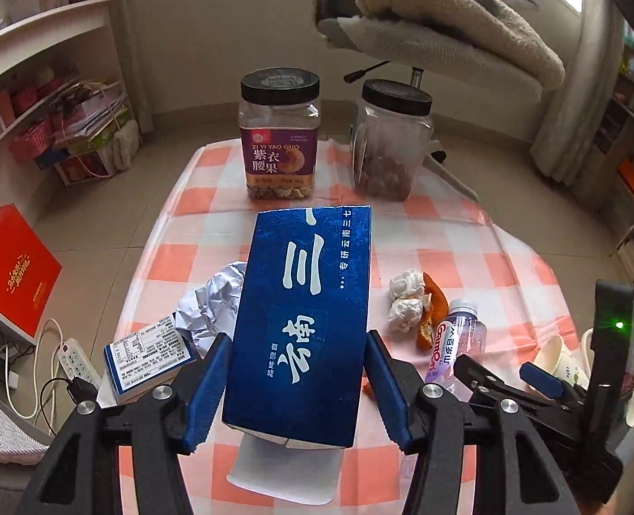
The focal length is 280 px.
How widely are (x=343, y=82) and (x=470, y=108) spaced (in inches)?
25.34

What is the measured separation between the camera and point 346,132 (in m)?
1.061

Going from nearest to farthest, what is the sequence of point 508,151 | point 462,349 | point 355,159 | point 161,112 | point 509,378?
point 462,349 < point 509,378 < point 355,159 < point 161,112 < point 508,151

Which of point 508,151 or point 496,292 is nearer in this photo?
point 496,292

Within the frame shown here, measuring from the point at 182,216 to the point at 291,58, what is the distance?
0.940 metres

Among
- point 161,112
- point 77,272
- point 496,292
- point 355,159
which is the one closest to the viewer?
point 496,292

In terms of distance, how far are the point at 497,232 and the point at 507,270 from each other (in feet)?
0.218

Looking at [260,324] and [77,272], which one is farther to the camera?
[77,272]

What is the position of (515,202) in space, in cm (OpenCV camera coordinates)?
(80.4, -23.0, 88.9)

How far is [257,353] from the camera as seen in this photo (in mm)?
108

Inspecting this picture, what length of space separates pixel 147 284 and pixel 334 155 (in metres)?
0.351

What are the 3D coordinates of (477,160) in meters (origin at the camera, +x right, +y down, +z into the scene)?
(0.732, -0.442, 1.043)

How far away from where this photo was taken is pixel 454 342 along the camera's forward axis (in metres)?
0.210

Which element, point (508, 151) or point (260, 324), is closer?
point (260, 324)

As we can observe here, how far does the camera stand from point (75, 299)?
1.723 feet

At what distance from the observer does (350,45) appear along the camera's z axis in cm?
42.4

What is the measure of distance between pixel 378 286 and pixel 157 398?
0.264 m

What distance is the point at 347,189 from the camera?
39.4 centimetres

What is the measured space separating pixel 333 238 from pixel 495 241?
1.159 ft

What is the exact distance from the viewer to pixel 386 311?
0.282 metres

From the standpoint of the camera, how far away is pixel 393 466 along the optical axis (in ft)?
0.609

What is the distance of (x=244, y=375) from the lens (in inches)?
4.13

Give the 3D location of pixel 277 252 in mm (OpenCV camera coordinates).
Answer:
(-18, -2, 124)
